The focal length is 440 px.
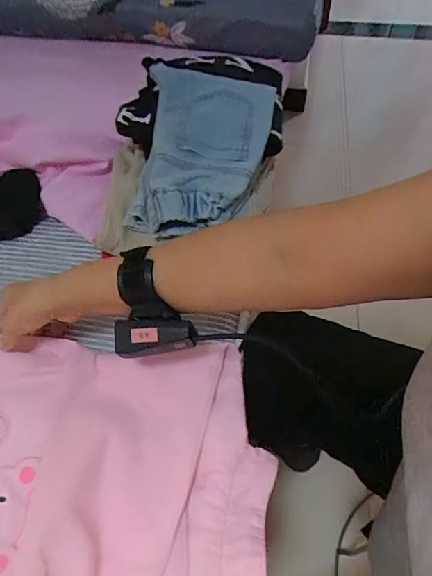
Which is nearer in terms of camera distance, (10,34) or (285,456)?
(285,456)

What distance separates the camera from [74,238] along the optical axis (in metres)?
0.59

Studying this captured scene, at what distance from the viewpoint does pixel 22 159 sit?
62.8 centimetres

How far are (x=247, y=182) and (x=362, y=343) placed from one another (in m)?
0.23

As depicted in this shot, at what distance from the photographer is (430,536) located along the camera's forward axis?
0.27 metres

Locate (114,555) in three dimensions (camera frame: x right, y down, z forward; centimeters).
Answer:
(-8.1, 21.4, 34.8)

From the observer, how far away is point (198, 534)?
14.05 inches

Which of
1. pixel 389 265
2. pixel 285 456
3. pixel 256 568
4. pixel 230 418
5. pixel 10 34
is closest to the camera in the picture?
pixel 389 265

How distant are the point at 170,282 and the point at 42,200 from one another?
333mm

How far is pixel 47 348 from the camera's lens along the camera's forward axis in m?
0.48

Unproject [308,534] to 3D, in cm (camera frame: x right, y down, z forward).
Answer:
(16.2, 43.5, 76.8)

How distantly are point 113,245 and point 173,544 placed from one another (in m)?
0.32

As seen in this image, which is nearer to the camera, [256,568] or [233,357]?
[256,568]

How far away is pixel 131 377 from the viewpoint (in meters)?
0.45

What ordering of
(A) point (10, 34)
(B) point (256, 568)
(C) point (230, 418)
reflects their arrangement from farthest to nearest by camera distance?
(A) point (10, 34) → (C) point (230, 418) → (B) point (256, 568)

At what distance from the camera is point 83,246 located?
581mm

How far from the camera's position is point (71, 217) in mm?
599

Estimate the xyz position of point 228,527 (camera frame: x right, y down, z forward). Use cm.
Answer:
(1.0, 19.9, 36.2)

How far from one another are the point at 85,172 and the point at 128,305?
31.5 cm

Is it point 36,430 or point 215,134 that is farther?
point 215,134

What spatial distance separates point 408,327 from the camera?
50.1 cm

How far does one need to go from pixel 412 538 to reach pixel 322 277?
7.30 inches

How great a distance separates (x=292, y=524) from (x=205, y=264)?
62.7 centimetres
